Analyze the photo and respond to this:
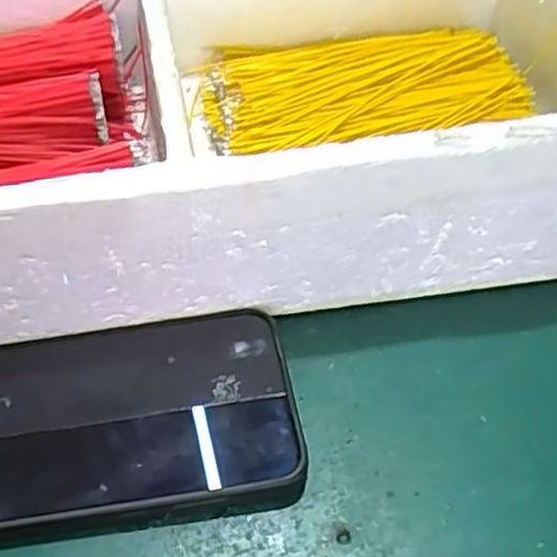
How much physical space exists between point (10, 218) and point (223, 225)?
0.236ft

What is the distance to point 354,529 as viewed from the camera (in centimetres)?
24.5

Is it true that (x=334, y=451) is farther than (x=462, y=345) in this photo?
No

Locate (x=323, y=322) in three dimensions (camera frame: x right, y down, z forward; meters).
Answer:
(0.018, 0.020, 0.307)

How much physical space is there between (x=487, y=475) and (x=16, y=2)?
11.24 inches

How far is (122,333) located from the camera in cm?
28.8

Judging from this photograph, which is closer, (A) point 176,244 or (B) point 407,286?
(A) point 176,244

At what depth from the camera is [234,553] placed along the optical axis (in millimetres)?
237

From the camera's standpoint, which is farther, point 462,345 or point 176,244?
point 462,345

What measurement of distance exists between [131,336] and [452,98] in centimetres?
17.2

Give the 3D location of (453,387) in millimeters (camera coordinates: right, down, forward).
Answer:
(68, 44, 287)

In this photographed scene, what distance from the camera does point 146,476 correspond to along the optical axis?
244 mm

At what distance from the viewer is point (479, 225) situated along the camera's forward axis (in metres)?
0.28

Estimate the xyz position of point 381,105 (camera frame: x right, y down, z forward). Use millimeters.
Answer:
(43, -71, 328)

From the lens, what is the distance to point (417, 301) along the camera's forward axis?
314mm

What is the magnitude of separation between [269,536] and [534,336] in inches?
5.48

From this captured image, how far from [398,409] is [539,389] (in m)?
0.06

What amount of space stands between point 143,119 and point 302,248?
113mm

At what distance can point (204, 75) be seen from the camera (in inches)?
14.60

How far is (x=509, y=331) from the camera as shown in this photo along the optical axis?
30.6 centimetres

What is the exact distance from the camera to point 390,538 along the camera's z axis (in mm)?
243
